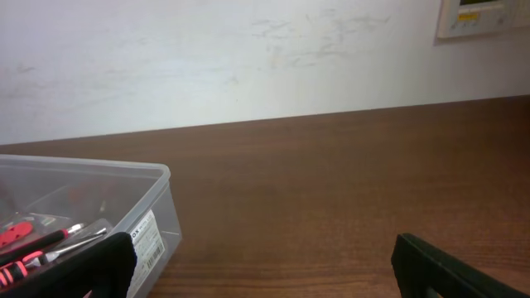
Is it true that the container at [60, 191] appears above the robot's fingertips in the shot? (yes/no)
yes
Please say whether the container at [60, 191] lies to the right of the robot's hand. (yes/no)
no
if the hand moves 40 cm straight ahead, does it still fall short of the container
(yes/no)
no
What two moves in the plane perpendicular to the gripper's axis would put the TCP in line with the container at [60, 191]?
27.3 cm to the left and 13.0 cm down
